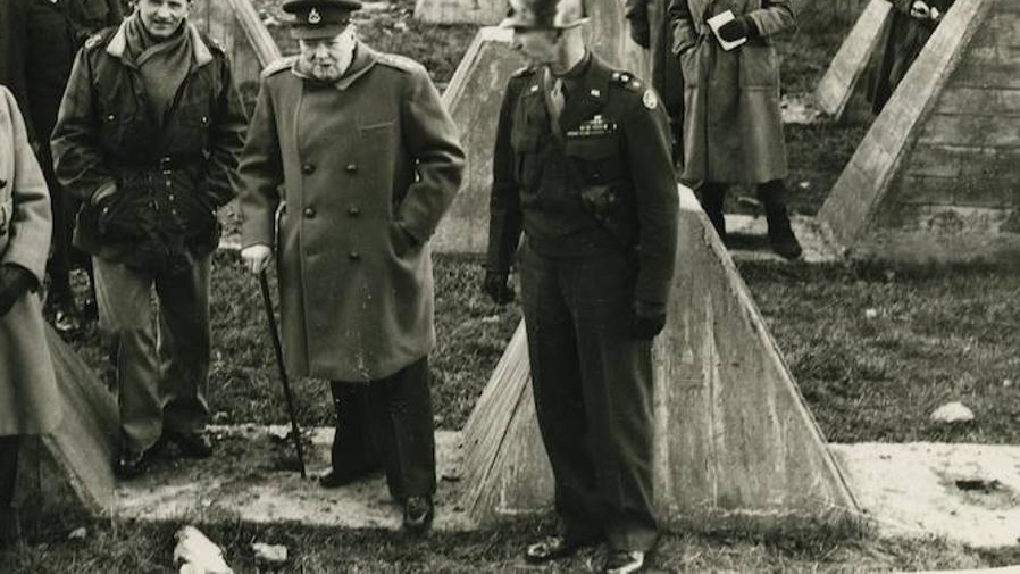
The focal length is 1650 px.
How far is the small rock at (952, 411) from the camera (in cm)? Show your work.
Edges: (929, 416), (974, 413)
Real span ~ 17.2 cm
Span in the image = sqrt((974 - 929)**2 + (416 - 413)**2) = 45 px
Distance = focal length * real span / span in the image = 1650 * 17.2 / 45 = 630.7 cm
